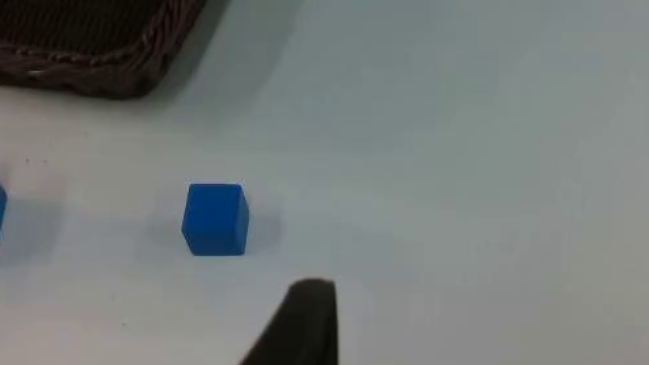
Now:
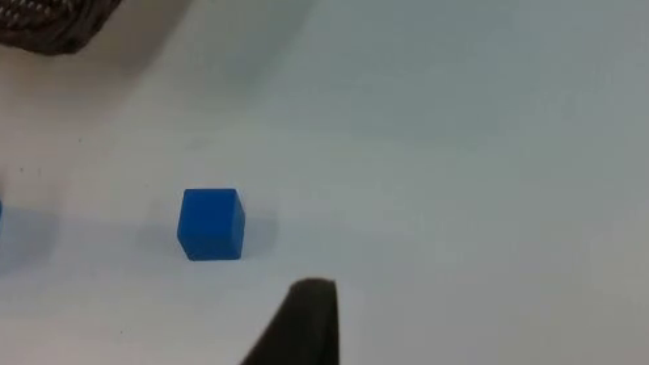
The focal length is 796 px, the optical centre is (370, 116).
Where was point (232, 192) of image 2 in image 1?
[237, 188]
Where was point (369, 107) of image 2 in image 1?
[374, 106]
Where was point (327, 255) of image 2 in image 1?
[330, 253]
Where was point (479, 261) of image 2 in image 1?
[481, 263]
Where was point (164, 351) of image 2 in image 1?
[166, 344]
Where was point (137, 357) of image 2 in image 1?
[138, 350]
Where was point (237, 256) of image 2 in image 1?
[241, 252]
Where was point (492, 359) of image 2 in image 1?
[493, 360]
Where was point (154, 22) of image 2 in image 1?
hidden
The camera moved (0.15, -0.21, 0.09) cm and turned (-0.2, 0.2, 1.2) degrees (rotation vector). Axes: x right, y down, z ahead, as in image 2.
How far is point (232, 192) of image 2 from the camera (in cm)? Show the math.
In image 1: (237, 188)
Lens distortion: small
With the camera's turn undone = (237, 188) rotated by (0.2, -0.2, -1.2) degrees = (236, 188)
Disparity in x = 236 - 232 = 4 px, too small to triangulate
Depth ≈ 44.3 cm
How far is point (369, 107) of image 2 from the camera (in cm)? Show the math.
In image 1: (374, 106)
Lens distortion: small
With the camera's turn undone = (374, 106) rotated by (0.2, -0.2, -1.2) degrees = (371, 103)
Disparity in y = 103 - 107 = -4 px, too small to triangulate
Depth ≈ 51.8 cm
